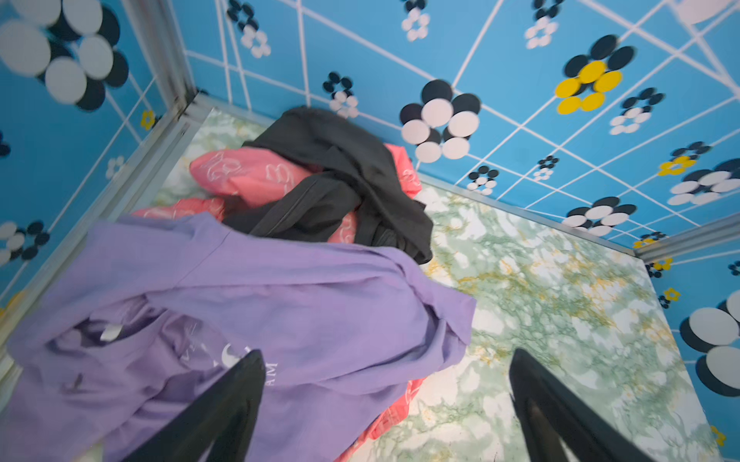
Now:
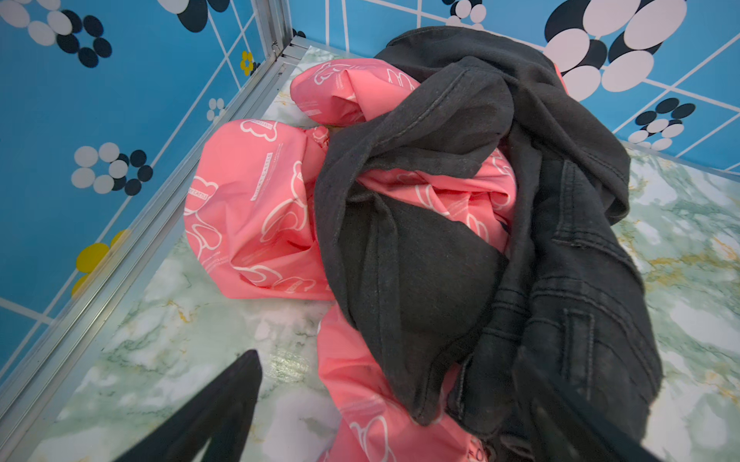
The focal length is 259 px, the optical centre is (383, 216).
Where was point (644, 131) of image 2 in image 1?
[475, 183]
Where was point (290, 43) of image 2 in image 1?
[193, 101]
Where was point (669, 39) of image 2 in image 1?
[475, 132]
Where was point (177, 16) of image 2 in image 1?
[74, 104]
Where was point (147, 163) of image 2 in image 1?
[43, 230]
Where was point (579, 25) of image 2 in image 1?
[420, 118]
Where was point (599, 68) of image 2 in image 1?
[439, 144]
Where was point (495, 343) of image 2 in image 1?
hidden
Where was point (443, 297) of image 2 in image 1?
hidden
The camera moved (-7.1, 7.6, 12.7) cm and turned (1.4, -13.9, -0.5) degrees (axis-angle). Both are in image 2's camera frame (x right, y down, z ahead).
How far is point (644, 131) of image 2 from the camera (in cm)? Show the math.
Match in image 1: (475, 183)
Lens distortion: small
With the camera's turn undone = (475, 183) rotated by (-1.4, 13.9, 0.5) degrees = (554, 187)
Disparity in x = 554 - 644 = -90 px
Pixels from centre = 554 - 383 = 171 px
Depth = (focal length × move right - pixels from centre × move ahead) / disparity = (259 × (-7.1) - 171 × 12.7) / (-90) = (-1838.9 - 2171.7) / (-90) = -4010.6 / (-90) = 44.6 cm
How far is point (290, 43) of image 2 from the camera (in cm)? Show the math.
Match in image 1: (193, 101)
Lens distortion: small, but non-square pixels can throw off triangulation
Depth by eye ≈ 42.7 cm
